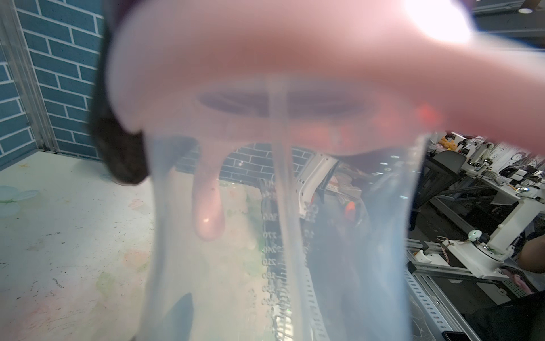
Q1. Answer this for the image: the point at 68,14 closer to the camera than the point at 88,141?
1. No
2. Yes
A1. 2

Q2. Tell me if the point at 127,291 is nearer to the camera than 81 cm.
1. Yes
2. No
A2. 1

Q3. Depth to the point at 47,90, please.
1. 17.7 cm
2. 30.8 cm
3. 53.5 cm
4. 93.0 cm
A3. 3

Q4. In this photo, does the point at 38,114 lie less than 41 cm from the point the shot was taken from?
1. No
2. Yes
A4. 1

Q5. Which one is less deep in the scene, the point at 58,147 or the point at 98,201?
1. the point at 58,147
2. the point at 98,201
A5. 2

